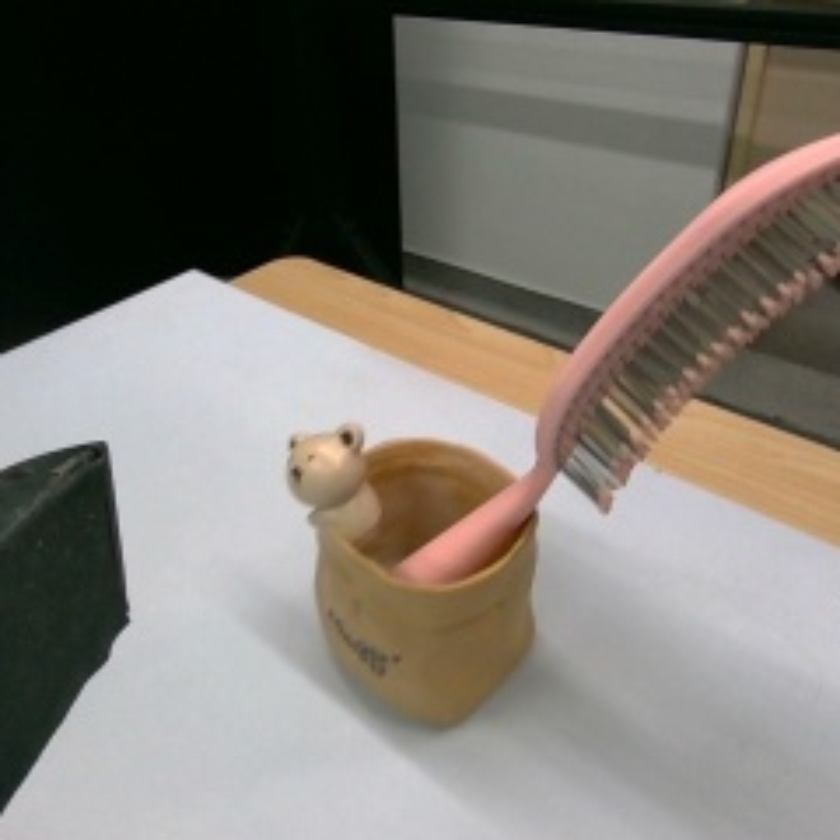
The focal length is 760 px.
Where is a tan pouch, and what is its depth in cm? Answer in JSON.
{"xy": [428, 642], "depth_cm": 24.4}
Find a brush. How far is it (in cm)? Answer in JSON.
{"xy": [820, 204], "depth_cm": 18.2}
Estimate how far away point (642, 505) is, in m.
0.362
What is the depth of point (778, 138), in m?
1.235
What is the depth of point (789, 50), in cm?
117.3
